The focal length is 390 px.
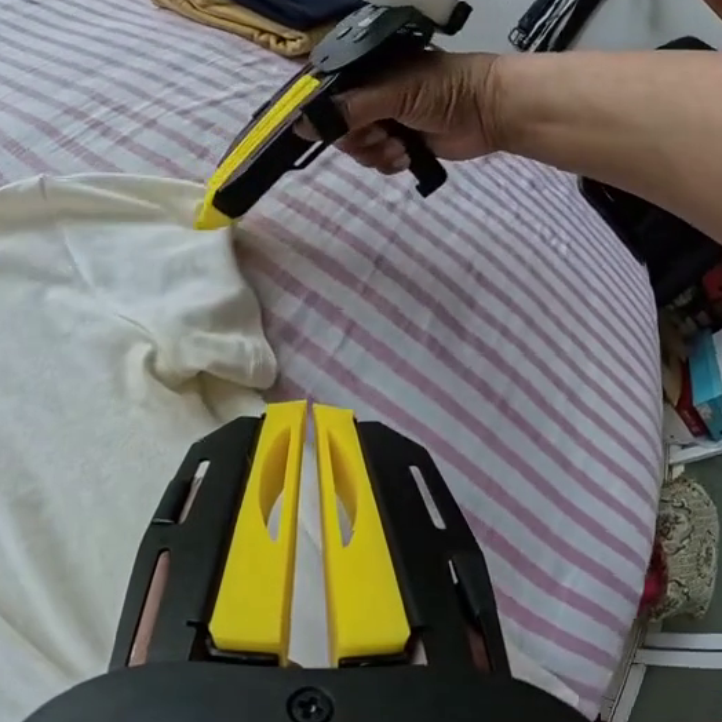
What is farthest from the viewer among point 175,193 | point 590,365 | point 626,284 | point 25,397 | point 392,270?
point 626,284

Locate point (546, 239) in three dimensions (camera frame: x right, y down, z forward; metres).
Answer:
(0.267, -0.176, 0.517)

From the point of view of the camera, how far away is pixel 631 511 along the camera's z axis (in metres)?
0.367

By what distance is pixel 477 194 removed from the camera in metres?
0.487

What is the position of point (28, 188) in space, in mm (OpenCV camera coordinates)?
(-274, -160, 234)

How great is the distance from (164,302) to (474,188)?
42.6 cm

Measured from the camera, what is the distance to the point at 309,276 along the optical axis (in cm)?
31.9

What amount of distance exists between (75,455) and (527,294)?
1.519 ft

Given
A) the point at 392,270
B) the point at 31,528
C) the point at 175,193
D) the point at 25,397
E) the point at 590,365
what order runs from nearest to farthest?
the point at 31,528
the point at 25,397
the point at 175,193
the point at 392,270
the point at 590,365

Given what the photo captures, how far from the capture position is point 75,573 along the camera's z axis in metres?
0.156

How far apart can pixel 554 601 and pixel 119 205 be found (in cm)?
50.9

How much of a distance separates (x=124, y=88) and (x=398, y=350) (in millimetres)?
434

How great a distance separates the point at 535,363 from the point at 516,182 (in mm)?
329

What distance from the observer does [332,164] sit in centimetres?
39.8

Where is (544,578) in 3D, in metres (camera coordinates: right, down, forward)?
(0.169, 0.183, 0.289)

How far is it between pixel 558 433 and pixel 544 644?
200mm

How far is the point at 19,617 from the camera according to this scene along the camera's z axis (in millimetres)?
129

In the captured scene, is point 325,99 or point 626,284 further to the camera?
point 626,284

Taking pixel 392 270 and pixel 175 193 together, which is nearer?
pixel 175 193

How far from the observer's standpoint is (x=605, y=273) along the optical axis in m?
0.561

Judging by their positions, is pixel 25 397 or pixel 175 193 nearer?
pixel 25 397

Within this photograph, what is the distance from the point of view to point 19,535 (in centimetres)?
14.9

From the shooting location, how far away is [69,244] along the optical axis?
240 mm
